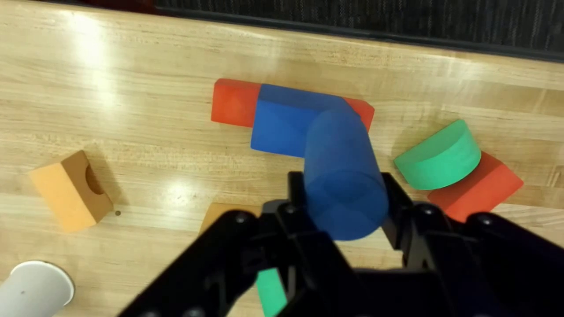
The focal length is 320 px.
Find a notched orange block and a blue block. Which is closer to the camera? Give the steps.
Notched orange block: pixel (79, 203), depth: about 33.3 cm
Blue block: pixel (345, 187), depth: about 14.0 cm
Compare the depths: 14.0 < 33.3
Closer to the camera: blue block
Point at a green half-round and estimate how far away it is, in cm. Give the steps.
Position in the image: (437, 163)
Endpoints: (427, 138), (454, 182)
Span in pixels = sqrt((454 - 427)^2 + (182 - 138)^2) = 52 px
Real span: about 5.2 cm
Distance from the camera = focal length * real span / span in pixels = 320 * 5.2 / 52 = 32.0 cm
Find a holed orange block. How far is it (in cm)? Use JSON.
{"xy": [490, 184], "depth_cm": 32.1}
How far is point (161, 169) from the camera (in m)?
0.36
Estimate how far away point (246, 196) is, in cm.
37.2
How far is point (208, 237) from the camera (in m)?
0.10
